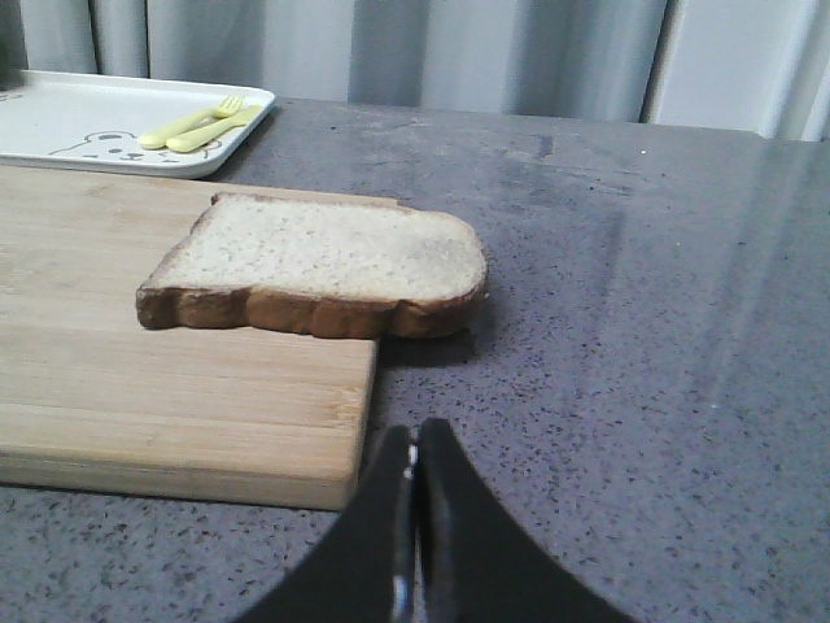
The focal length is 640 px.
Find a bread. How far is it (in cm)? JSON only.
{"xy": [326, 266], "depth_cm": 27.3}
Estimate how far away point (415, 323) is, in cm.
25.4
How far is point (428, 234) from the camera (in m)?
0.31
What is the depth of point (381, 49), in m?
0.71
